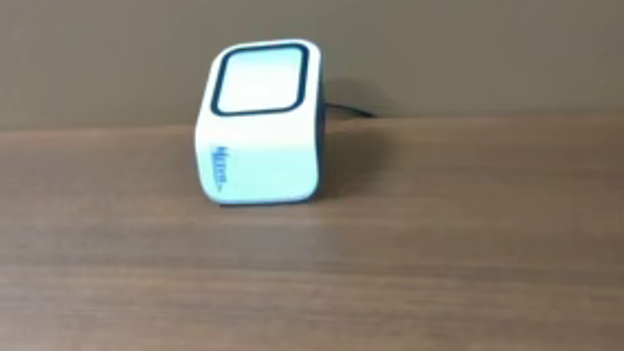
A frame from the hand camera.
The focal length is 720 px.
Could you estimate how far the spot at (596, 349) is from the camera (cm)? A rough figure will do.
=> In camera coordinates, the spot at (596, 349) has a depth of 36 cm.
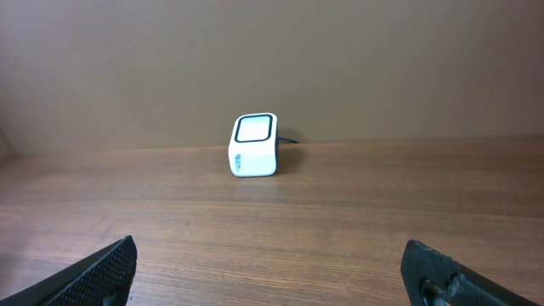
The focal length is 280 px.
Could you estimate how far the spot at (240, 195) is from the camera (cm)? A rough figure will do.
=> In camera coordinates, the spot at (240, 195) has a depth of 47 cm.
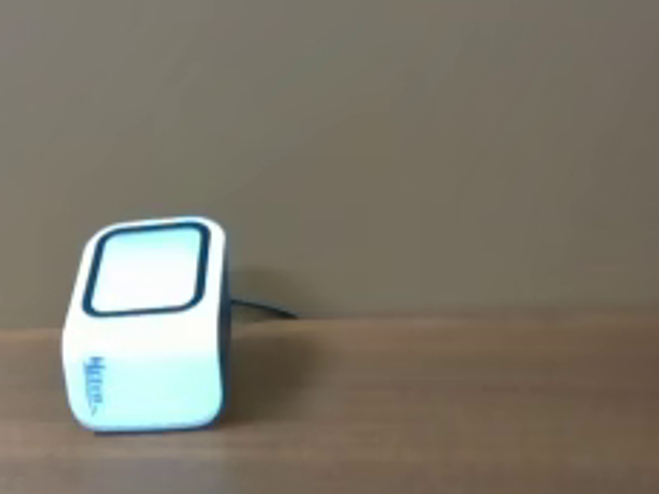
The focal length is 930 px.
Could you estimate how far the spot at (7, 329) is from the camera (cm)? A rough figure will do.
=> In camera coordinates, the spot at (7, 329) has a depth of 67 cm.
